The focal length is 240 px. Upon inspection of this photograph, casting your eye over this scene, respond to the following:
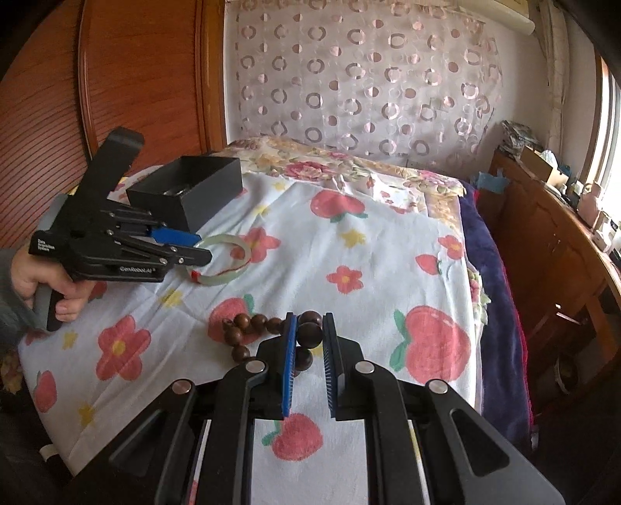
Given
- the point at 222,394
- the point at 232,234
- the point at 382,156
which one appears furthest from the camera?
the point at 382,156

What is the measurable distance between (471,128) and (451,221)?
4.172 ft

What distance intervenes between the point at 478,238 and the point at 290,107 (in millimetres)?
1820

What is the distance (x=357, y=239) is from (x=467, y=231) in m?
0.794

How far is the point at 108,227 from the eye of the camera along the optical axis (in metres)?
0.148

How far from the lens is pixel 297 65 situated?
4.899 ft

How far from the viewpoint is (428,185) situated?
1.035 meters

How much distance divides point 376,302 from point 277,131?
7.180ft

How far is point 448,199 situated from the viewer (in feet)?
3.102

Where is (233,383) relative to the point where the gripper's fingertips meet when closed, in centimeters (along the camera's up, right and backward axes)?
(-0.4, -2.6, 6.0)

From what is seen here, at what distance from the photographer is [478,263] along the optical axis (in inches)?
26.19

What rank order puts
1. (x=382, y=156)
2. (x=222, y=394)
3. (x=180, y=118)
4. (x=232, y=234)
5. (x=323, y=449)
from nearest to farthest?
(x=222, y=394) → (x=323, y=449) → (x=232, y=234) → (x=180, y=118) → (x=382, y=156)

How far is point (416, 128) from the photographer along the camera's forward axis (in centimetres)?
158.3

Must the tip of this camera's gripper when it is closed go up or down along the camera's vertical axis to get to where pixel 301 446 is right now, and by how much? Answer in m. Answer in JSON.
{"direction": "down", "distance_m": 0.082}

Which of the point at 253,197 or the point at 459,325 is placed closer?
the point at 459,325

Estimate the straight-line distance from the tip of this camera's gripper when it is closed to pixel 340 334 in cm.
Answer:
6.5

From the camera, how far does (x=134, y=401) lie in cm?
12.3

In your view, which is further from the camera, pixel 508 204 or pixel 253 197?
pixel 508 204

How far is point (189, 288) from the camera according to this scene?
210 mm

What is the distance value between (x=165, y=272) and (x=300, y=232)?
0.526ft

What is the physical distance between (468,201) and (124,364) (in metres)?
1.323

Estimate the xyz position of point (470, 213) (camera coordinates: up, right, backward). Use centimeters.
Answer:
(21.9, 72.9, -88.9)

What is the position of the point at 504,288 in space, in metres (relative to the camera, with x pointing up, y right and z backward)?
(-0.085, 0.627, -0.575)

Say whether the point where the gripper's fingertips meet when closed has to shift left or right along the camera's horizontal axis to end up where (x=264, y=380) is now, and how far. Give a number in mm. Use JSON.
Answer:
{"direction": "left", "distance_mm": 17}

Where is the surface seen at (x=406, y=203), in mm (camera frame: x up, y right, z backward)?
(240, 398, -905)

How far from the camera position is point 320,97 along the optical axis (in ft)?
5.423

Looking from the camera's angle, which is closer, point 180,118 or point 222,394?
point 222,394
